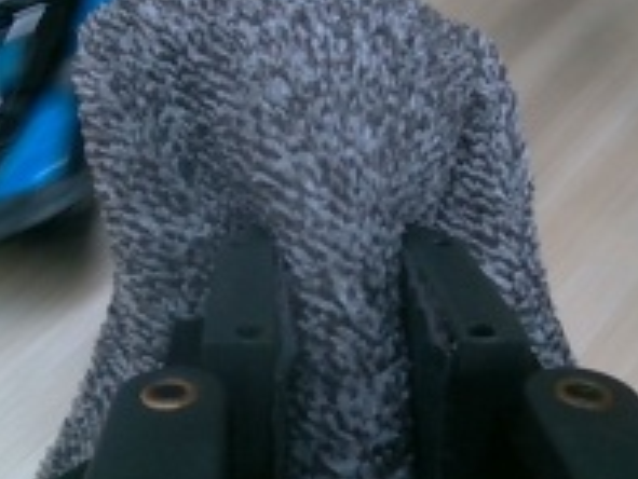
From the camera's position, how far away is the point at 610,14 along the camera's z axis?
247mm

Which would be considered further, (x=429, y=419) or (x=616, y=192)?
(x=616, y=192)

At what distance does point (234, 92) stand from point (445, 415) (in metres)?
0.044

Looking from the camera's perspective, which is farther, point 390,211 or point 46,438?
point 46,438

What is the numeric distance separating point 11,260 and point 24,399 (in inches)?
1.42

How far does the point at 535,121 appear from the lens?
22.4 cm

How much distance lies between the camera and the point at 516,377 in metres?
0.074

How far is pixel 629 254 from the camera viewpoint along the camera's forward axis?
0.212m

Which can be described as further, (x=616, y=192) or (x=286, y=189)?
(x=616, y=192)

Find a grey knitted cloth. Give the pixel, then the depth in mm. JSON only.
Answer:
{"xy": [309, 108], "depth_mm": 83}

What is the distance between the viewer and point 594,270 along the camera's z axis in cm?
20.7

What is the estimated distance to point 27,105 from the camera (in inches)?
6.38

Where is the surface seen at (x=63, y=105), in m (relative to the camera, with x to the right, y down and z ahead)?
(-0.062, -0.032, 0.164)

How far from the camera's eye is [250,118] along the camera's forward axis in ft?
0.270

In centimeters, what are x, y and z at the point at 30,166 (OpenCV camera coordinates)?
(-6.6, -1.7, 15.5)

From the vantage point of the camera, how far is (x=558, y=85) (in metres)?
0.231

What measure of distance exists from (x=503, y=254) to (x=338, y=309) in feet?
0.086

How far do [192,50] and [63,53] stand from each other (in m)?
0.101
